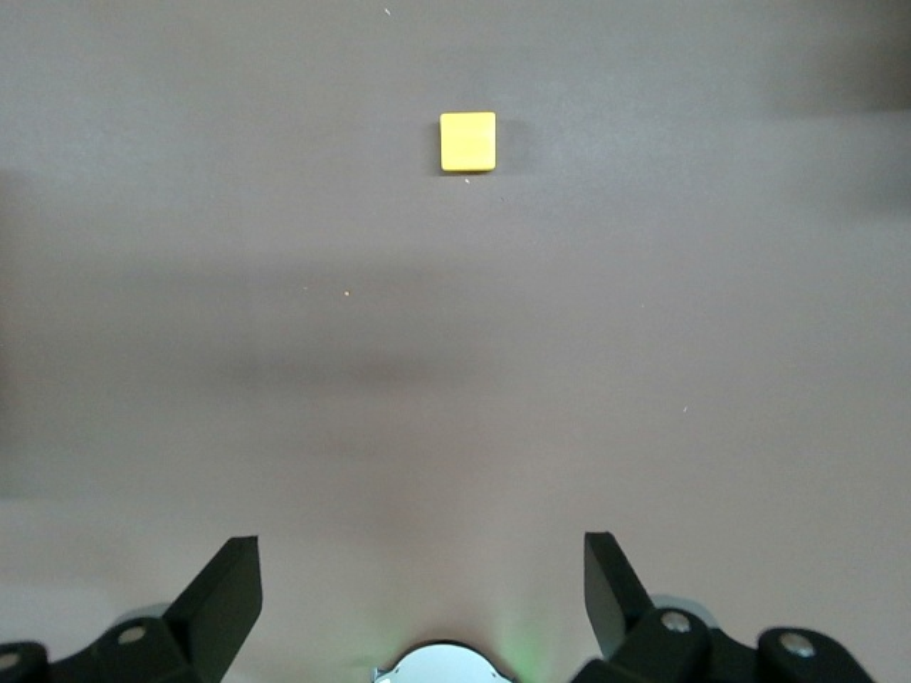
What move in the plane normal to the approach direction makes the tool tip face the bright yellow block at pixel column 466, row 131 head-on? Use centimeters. 2.1 cm to the right and 21.5 cm up in the tool frame.
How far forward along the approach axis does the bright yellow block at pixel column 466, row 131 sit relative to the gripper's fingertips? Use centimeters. 37.5 cm from the fingertips.
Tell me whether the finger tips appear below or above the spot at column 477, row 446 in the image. In the image, the finger tips are below the spot at column 477, row 446.
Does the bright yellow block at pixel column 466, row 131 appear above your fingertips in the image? Yes.
